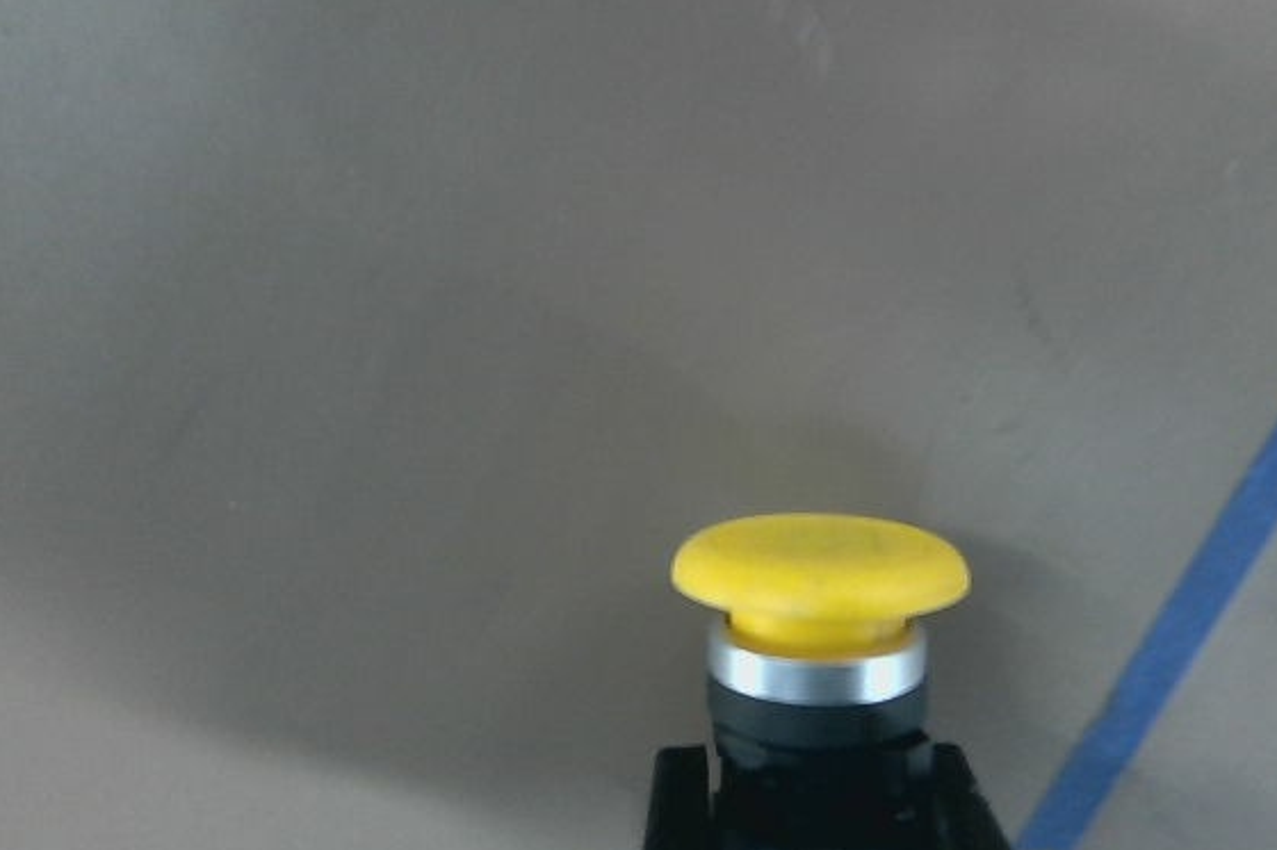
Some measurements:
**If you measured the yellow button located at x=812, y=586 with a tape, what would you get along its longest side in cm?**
4.0 centimetres

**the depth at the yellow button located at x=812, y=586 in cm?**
13.5 centimetres

